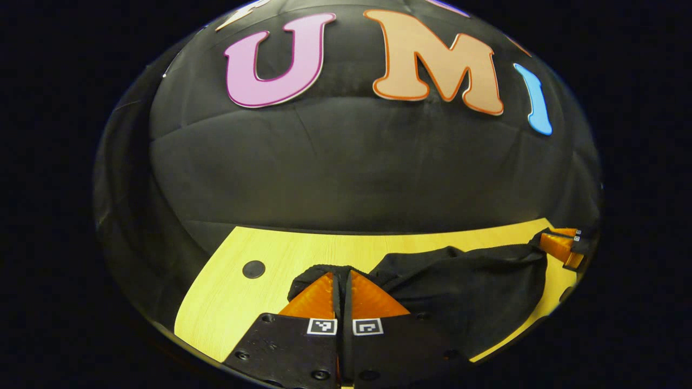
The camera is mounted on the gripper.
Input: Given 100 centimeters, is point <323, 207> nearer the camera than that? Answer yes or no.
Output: Yes
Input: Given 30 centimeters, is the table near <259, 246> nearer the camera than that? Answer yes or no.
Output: No
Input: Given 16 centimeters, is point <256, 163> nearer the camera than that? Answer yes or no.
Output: No
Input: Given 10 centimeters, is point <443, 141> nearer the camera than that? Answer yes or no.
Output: No
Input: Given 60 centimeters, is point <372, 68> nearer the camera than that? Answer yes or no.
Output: Yes
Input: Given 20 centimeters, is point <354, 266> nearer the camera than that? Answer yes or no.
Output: No
